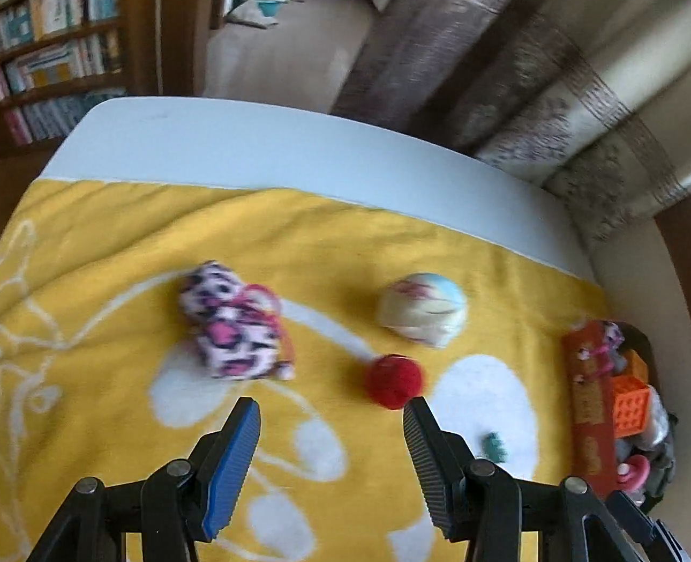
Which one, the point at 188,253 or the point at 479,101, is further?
the point at 479,101

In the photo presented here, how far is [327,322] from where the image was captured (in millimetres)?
251

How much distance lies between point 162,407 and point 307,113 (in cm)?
37.3

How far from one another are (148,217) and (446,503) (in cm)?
29.0

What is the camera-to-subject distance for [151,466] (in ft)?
0.531

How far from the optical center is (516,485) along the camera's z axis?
6.1 centimetres

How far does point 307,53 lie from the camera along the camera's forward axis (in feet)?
6.118

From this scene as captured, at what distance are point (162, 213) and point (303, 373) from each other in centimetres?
18.3

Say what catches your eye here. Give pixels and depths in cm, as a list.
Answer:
- red ball [394,381]: 20.8 cm
- leopard-print pouch [236,335]: 18.5 cm

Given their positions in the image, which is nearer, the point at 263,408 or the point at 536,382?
the point at 263,408

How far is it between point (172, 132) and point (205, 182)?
0.102 meters

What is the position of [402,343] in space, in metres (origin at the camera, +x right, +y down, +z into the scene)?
(0.046, 0.050, 0.260)

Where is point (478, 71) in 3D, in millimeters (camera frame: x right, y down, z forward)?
(201, -323, 399)

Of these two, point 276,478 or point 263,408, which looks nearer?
point 276,478

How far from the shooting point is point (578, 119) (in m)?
0.314

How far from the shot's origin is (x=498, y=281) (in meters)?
0.331

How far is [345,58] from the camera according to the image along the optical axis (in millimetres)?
1952

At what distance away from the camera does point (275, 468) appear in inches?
7.37
